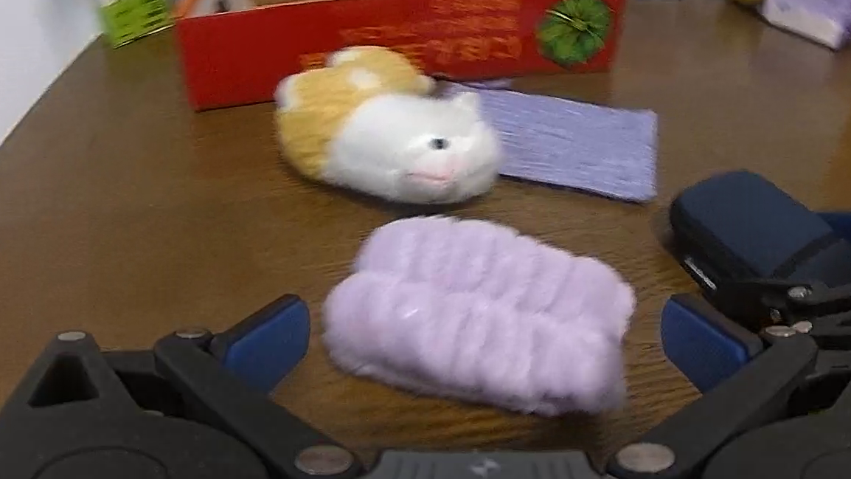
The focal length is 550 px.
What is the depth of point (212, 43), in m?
0.325
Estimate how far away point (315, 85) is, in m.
0.261
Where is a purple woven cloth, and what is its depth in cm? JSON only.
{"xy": [560, 142], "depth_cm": 32.1}
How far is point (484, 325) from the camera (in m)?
0.161
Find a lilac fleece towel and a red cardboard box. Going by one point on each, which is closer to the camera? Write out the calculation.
Lilac fleece towel: at (445, 305), depth ≈ 16.3 cm
Red cardboard box: at (466, 3), depth ≈ 35.9 cm
Compare the depths: 16.3 < 35.9
Closer: lilac fleece towel
